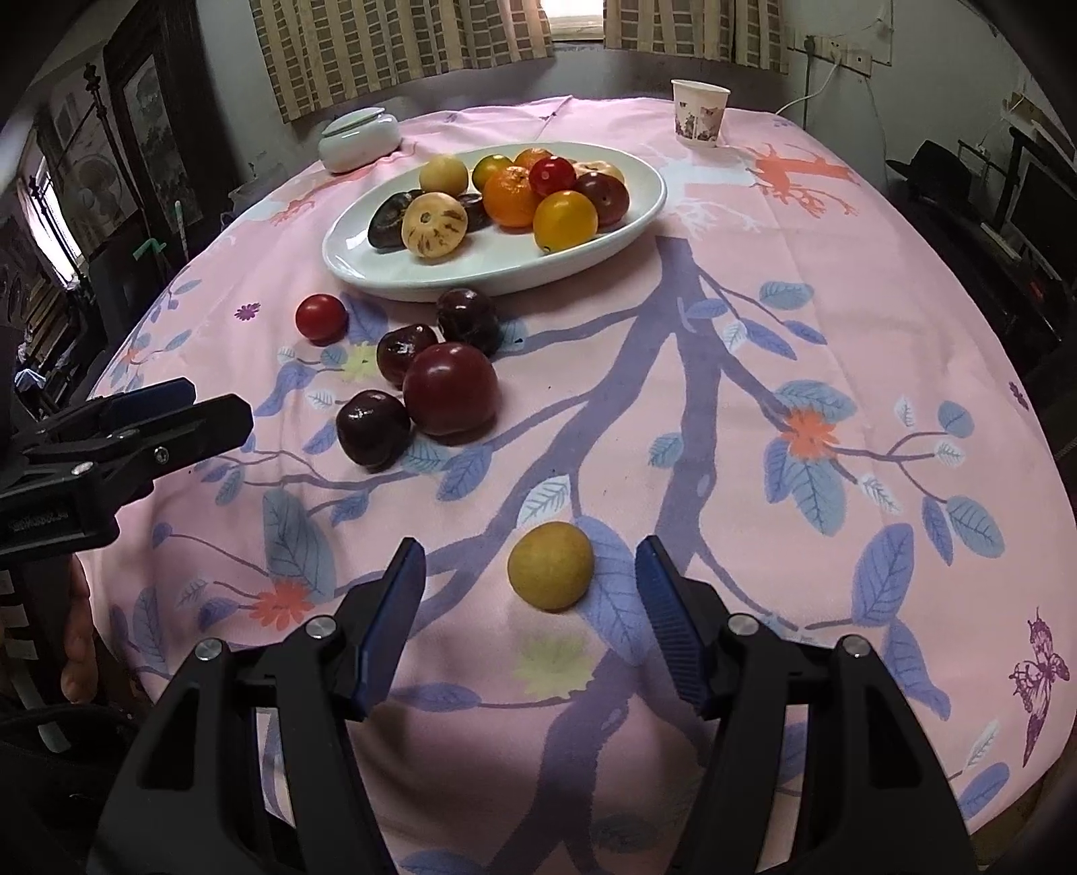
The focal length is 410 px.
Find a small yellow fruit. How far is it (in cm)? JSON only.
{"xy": [550, 566], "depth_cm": 12.0}
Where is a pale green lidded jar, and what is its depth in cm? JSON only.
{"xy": [359, 140], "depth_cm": 46.4}
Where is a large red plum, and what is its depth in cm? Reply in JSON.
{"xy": [452, 389], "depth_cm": 15.8}
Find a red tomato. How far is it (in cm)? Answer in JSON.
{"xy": [322, 318], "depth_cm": 22.0}
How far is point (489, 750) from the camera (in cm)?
8.8
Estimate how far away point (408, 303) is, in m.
0.240
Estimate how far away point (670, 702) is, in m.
0.101
